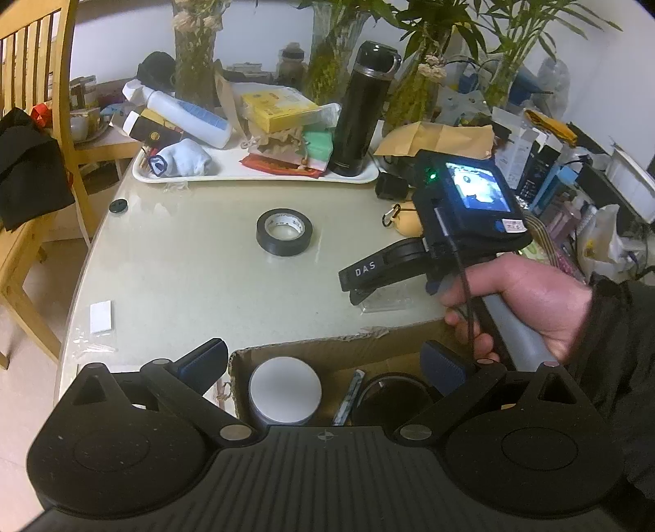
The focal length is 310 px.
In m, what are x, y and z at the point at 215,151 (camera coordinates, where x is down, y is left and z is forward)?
(-0.216, 0.194, 0.488)

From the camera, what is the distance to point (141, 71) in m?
0.573

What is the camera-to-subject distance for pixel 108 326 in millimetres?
261

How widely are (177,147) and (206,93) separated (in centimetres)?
15.7

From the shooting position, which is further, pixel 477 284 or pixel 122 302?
pixel 122 302

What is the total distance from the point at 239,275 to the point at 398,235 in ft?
0.788

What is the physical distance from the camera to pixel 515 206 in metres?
0.210

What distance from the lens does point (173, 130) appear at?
0.431m

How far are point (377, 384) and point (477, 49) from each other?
702 millimetres

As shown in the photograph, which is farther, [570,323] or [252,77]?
[252,77]

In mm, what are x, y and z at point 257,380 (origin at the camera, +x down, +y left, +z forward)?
(76, 48, 204)

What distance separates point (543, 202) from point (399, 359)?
1.819 ft

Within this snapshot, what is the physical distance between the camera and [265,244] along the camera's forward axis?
0.366 meters

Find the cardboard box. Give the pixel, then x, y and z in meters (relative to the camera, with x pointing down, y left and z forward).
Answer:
(327, 351), at (0.064, -0.002, 0.243)

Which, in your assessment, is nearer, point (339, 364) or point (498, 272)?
point (498, 272)

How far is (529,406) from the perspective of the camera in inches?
2.33

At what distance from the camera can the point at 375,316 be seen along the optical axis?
1.132 feet

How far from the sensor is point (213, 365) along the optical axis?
0.119 meters
